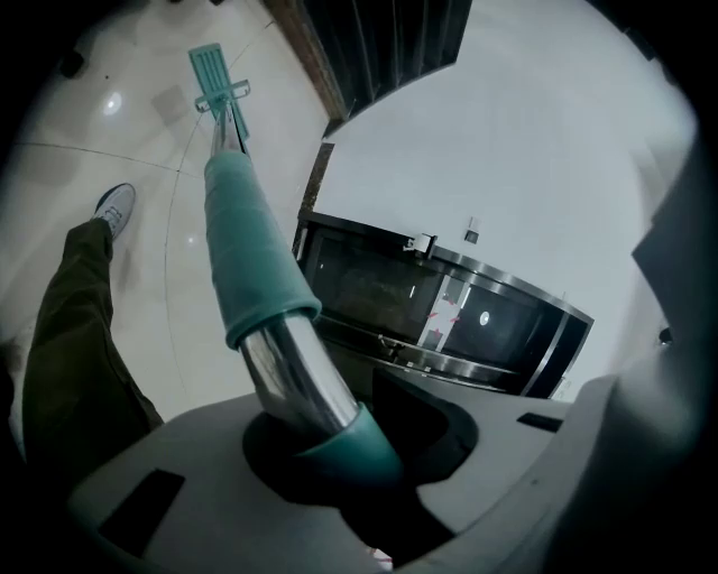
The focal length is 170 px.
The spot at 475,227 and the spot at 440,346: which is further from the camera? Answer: The spot at 440,346.
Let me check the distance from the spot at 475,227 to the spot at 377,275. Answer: ~64.7 cm.
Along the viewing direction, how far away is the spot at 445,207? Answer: ~84.7 cm.
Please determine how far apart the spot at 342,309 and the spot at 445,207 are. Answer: ~87.8 cm.
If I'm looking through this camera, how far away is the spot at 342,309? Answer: ~108.6 cm.
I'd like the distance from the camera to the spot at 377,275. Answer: ~100.8 cm.
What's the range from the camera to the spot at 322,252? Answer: ~103.0 cm.
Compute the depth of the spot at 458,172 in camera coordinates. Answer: ~79.2 cm.
